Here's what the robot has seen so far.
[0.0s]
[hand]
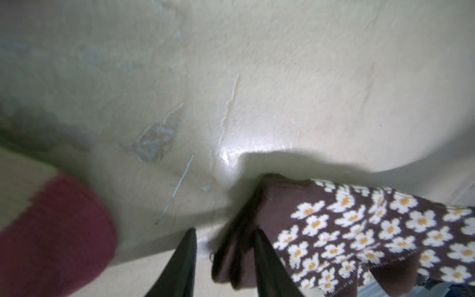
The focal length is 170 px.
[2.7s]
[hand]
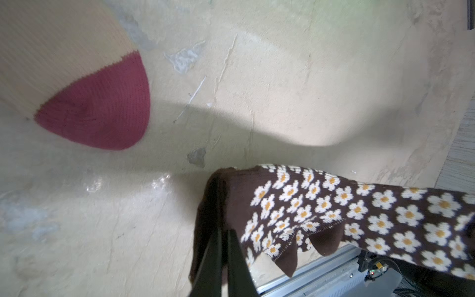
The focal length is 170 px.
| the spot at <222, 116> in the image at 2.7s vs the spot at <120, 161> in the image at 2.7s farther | spot at <222, 116> in the image at 2.7s |
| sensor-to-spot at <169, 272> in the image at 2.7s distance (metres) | 0.15 |
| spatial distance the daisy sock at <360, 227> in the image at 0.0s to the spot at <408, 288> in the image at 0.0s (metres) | 0.10 |
